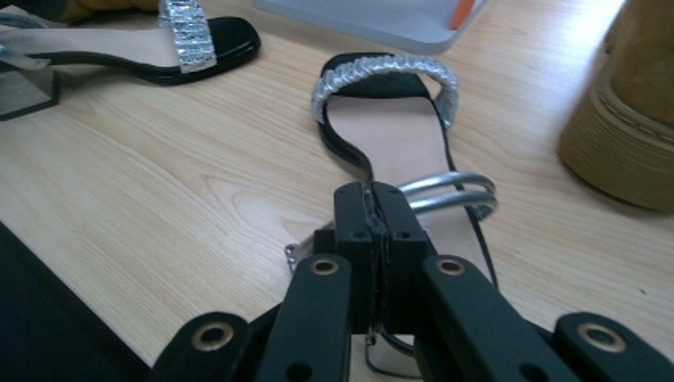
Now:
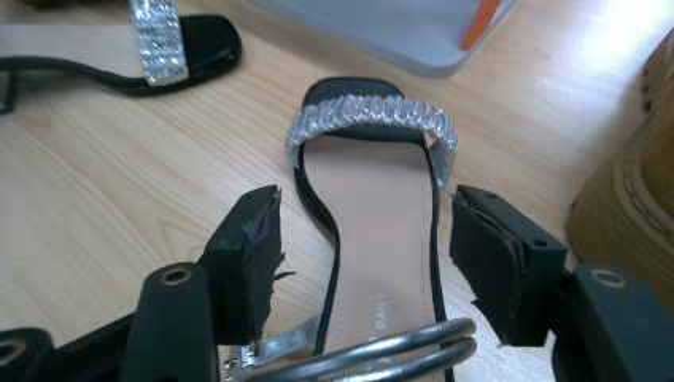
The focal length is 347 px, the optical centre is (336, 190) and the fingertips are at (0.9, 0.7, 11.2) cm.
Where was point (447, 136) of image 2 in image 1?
[450, 78]
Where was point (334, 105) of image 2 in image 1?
[352, 64]
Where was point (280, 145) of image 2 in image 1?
[303, 111]
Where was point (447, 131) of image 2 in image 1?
[449, 74]
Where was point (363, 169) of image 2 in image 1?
[380, 118]
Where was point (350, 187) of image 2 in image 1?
[371, 131]
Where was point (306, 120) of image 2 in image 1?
[328, 78]
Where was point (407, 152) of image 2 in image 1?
[416, 103]
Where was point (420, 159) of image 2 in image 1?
[428, 108]
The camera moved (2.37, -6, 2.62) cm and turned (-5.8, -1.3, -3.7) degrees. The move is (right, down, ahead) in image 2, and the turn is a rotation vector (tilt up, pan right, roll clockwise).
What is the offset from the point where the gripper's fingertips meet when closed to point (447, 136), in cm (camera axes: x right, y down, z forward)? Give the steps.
In image 1: (450, 78)
Lens distortion: small
Corrected for the turn = (450, 78) rotated by (5.8, 1.3, 3.7) degrees = (472, 45)
Disparity in y = 45 − 136 = -91 px
Pixels from centre = 45 − 190 = -145 px
Depth = (focal length × move down − pixels from centre × move ahead) / disparity = (347 × (-6) − (-145) × 2.62) / (-91) = (-2082 − (-379.9)) / (-91) = -1702.1 / (-91) = 18.7 cm
Right of the camera = (x − centre x) × depth / focal length = (447 − 336) × 18.7 / 347 = 6.0 cm
Down from the camera = (y − centre y) × depth / focal length = (136 − 190) × 18.7 / 347 = -2.9 cm
Offset = (right, down, depth) − fingertips = (6.0, -2.9, 18.7) − (0.9, 0.7, 11.2) = (5.1, -3.6, 7.5) cm
Would the fingertips close on that exact spot? no
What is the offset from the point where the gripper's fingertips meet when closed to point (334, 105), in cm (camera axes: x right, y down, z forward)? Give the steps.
In image 1: (352, 64)
Lens distortion: small
Corrected for the turn = (352, 64) rotated by (5.8, 1.3, 3.7) degrees = (370, 24)
Disparity in y = 24 − 105 = -81 px
Pixels from centre = 24 − 190 = -166 px
Depth = (focal length × move down − pixels from centre × move ahead) / disparity = (347 × (-6) − (-166) × 2.62) / (-81) = (-2082 − (-434.92)) / (-81) = -1647.08 / (-81) = 20.3 cm
Right of the camera = (x − centre x) × depth / focal length = (334 − 336) × 20.3 / 347 = -0.1 cm
Down from the camera = (y − centre y) × depth / focal length = (105 − 190) × 20.3 / 347 = -5.0 cm
Offset = (right, down, depth) − fingertips = (-0.1, -5.0, 20.3) − (0.9, 0.7, 11.2) = (-1.0, -5.7, 9.1) cm
Would the fingertips close on that exact spot? no
